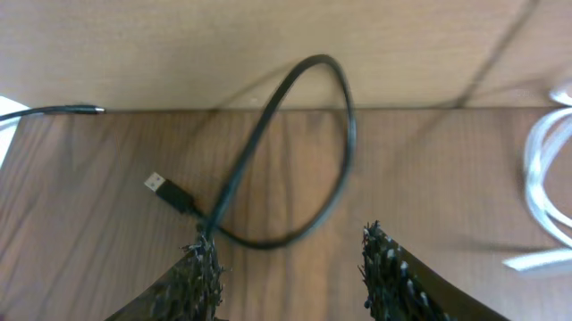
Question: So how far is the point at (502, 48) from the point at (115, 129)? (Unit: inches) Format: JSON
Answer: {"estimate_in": 11.9}

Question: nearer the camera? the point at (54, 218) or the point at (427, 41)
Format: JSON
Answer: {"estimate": "point at (427, 41)"}

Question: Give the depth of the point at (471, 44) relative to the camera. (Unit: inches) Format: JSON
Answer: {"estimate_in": 5.9}

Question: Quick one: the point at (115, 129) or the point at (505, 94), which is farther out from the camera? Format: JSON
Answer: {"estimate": "point at (115, 129)"}

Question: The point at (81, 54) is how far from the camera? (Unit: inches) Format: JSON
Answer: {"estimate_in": 8.0}

